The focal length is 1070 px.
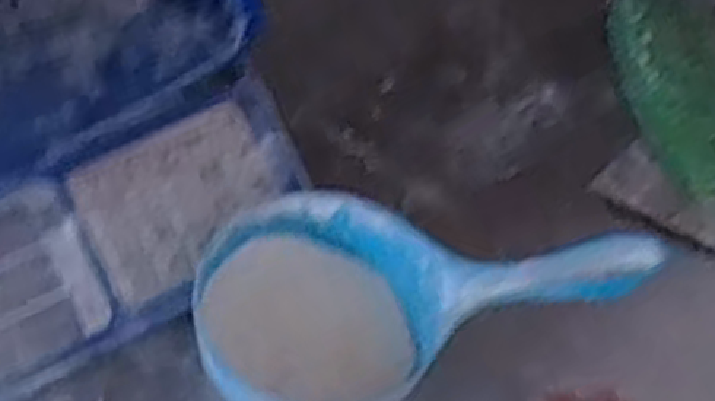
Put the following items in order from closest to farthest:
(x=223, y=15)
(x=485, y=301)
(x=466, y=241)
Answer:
1. (x=485, y=301)
2. (x=223, y=15)
3. (x=466, y=241)

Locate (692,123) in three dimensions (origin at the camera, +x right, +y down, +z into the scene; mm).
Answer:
(223, -52, 732)

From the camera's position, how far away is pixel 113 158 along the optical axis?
1.981ft

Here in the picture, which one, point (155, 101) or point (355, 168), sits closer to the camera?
point (155, 101)

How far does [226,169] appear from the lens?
632 mm

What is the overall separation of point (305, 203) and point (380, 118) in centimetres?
14.1

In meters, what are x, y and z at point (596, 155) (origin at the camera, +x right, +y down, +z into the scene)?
(0.160, -0.031, 0.733)

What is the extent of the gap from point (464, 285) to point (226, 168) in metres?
0.159

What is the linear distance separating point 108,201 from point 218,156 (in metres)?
0.071

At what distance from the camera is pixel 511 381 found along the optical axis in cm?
65.3

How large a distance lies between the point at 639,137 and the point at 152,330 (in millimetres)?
353

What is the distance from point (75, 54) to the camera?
609 mm

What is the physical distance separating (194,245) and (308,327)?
0.267ft

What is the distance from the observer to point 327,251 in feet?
2.066

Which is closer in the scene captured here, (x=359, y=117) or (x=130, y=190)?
(x=130, y=190)

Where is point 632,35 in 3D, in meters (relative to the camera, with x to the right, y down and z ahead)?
(0.194, -0.117, 0.771)

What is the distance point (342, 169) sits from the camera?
0.724 metres

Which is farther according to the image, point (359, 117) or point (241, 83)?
point (359, 117)

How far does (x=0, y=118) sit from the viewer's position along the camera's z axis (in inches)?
22.95

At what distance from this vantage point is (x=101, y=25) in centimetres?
62.1

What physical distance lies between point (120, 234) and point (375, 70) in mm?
227

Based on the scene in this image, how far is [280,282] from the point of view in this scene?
0.618m

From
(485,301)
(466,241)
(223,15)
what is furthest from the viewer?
(466,241)
